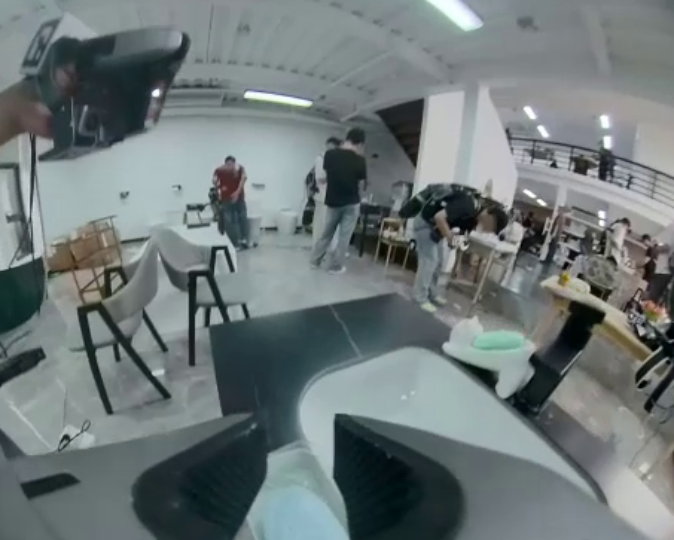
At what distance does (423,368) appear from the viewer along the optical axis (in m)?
0.395

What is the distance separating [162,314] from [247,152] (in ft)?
13.364

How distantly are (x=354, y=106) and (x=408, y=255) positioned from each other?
3.144 metres

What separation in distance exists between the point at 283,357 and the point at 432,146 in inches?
150.81

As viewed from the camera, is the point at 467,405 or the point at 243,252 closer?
the point at 467,405

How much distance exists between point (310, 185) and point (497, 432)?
3.255 m

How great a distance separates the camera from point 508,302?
7.968 feet

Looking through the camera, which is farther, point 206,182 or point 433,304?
point 206,182

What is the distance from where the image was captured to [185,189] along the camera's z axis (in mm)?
3853

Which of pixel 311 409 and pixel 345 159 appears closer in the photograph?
pixel 311 409

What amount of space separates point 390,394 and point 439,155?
149.36 inches

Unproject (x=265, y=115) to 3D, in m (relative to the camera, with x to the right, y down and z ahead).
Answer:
(-1.338, -3.197, 4.002)

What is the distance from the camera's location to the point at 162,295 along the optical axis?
5.869 feet

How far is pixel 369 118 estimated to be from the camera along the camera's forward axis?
4.513 metres

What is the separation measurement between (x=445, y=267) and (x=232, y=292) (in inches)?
104.64

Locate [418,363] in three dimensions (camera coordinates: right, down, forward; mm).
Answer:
(163, 177, 400)

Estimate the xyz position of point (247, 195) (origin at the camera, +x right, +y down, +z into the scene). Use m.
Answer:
(-1.928, -1.699, 4.633)

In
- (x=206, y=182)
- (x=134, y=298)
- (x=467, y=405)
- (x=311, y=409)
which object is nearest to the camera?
(x=311, y=409)

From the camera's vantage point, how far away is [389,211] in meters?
3.788

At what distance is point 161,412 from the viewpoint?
2.482 feet

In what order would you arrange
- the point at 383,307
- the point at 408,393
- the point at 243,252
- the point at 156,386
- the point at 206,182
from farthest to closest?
the point at 206,182, the point at 243,252, the point at 156,386, the point at 383,307, the point at 408,393

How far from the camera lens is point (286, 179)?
498.9cm

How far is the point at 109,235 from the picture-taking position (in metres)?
1.829
